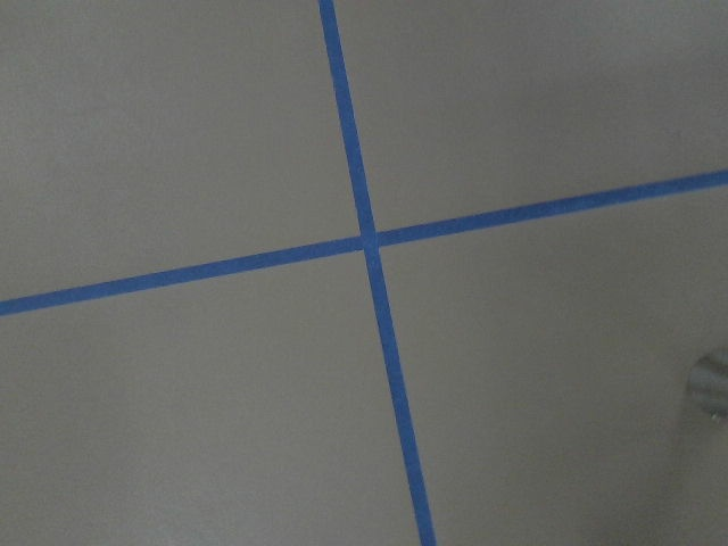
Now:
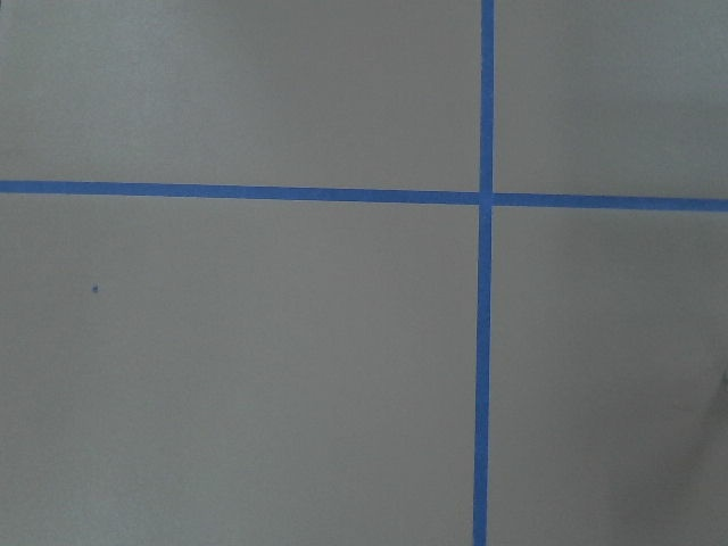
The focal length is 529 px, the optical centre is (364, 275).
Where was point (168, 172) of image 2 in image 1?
[14, 290]
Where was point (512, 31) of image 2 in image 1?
[360, 37]
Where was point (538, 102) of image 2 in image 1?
[407, 115]
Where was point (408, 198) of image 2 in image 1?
[283, 260]
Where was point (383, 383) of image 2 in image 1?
[301, 477]
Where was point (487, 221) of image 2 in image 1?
[376, 266]
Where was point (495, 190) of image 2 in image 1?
[378, 229]
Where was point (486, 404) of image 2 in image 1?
[419, 475]
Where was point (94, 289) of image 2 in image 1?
out of view
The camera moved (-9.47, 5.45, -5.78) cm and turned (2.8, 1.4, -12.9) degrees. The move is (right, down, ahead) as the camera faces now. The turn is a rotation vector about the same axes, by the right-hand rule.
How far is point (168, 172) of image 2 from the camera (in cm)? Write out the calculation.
Same point in image 1: (14, 290)
Lens distortion: small
Without the rotation = (14, 290) rotated by (-2.8, -1.4, 12.9) degrees = (-2, 235)
Parallax in x = -2 - 168 = -170 px
Pixels from centre = -2 - 364 = -366 px
Depth = (focal length × move right - pixels from centre × move ahead) / parallax = (529 × (-9.47) - (-366) × (-5.78)) / (-170) = (-5009.63 - 2115.48) / (-170) = -7125.11 / (-170) = 41.9 cm
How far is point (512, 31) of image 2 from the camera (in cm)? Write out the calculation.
Same point in image 1: (360, 37)
Lens distortion: small
Without the rotation = (360, 37) rotated by (-2.8, -1.4, 12.9) degrees = (397, 71)
Parallax in x = 397 - 512 = -115 px
Pixels from centre = 397 - 364 = 33 px
Depth = (focal length × move right - pixels from centre × move ahead) / parallax = (529 × (-9.47) - 33 × (-5.78)) / (-115) = (-5009.63 - (-190.74)) / (-115) = -4818.89 / (-115) = 41.9 cm
